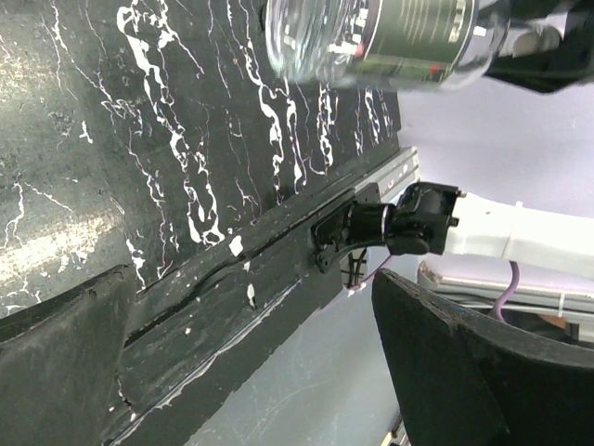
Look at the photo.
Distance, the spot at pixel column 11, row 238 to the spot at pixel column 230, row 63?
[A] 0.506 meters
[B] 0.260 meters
B
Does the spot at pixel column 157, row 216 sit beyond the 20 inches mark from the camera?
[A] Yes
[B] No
B
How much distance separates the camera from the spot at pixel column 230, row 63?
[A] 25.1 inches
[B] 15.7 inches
B
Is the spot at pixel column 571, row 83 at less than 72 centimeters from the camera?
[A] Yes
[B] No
A
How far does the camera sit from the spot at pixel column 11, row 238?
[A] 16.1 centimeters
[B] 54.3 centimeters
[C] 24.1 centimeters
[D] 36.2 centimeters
C
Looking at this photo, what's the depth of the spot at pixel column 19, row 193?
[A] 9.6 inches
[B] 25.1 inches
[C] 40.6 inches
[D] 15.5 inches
A
